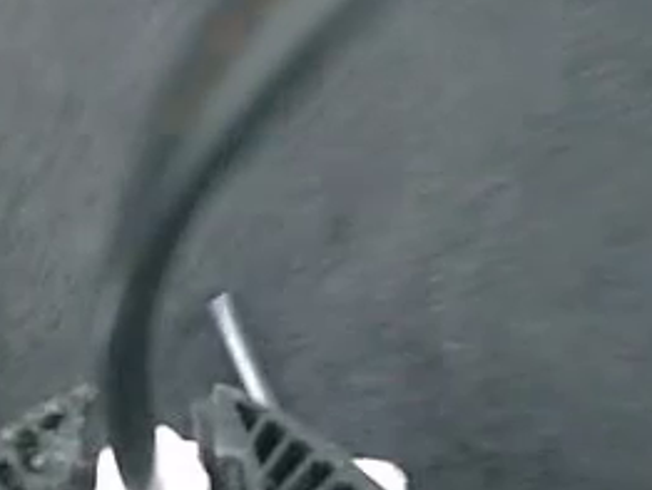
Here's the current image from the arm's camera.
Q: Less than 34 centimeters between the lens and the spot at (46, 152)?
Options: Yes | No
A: Yes
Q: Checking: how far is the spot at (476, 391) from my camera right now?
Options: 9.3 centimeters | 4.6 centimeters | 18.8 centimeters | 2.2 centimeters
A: 18.8 centimeters
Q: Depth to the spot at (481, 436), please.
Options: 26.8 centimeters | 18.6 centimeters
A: 18.6 centimeters
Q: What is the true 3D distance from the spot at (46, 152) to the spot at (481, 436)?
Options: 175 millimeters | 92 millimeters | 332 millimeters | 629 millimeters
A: 92 millimeters
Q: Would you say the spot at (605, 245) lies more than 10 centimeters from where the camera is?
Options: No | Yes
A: Yes
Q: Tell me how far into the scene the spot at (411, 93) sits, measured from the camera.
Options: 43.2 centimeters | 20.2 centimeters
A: 20.2 centimeters
